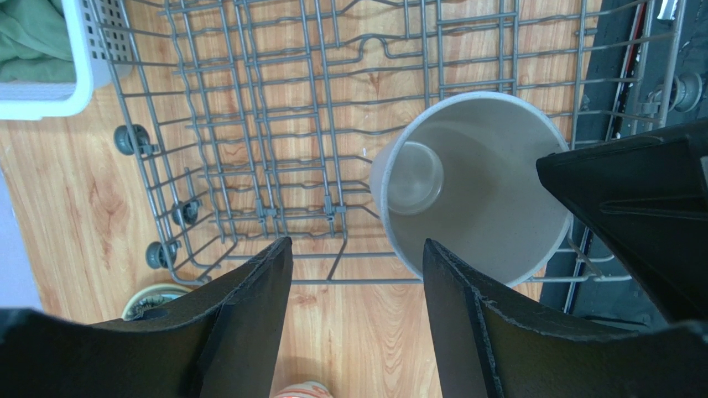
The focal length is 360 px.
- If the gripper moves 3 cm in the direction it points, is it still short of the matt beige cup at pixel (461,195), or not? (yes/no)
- Yes
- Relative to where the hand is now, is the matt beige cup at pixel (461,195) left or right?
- Right
